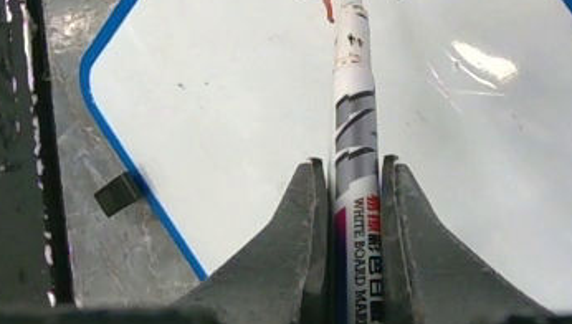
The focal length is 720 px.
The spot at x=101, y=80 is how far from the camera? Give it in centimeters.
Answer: It's roughly 31.2 cm from the lens.
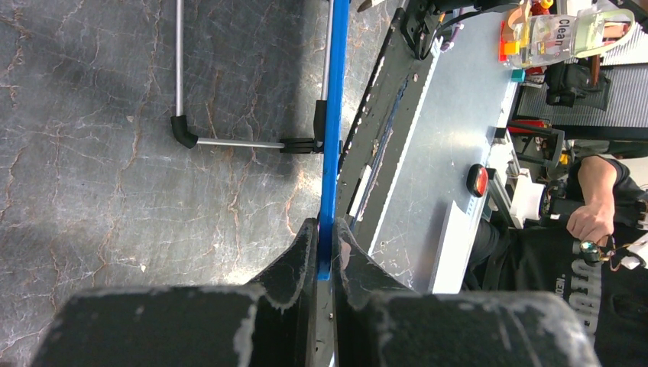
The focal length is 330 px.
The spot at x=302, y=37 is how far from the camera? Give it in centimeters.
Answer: It's roughly 31.7 cm from the lens.
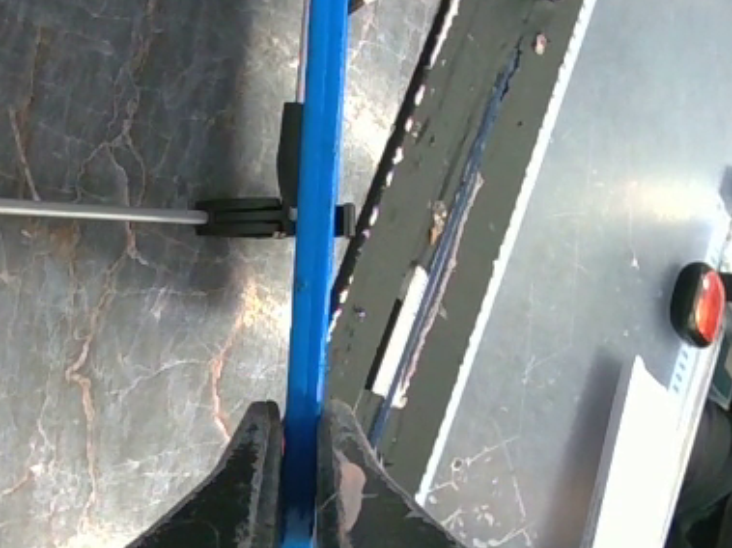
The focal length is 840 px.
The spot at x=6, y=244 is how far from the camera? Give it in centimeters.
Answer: It's roughly 25.5 cm from the lens.
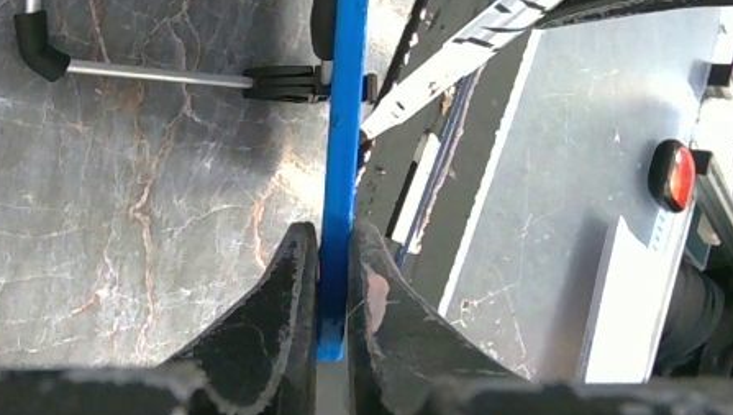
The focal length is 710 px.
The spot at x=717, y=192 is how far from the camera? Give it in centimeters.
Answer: It's roughly 85.1 cm from the lens.
